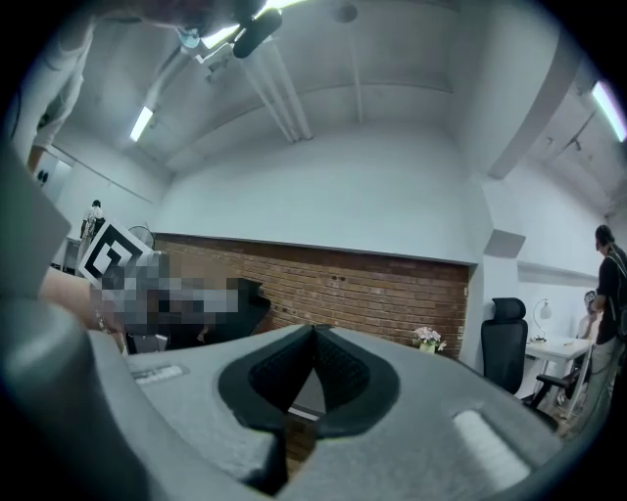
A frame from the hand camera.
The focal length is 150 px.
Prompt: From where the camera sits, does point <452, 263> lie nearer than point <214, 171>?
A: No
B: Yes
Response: B: Yes

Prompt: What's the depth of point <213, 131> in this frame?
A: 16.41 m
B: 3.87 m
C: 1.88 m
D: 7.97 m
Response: C: 1.88 m

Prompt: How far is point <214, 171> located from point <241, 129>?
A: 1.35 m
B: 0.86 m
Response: B: 0.86 m

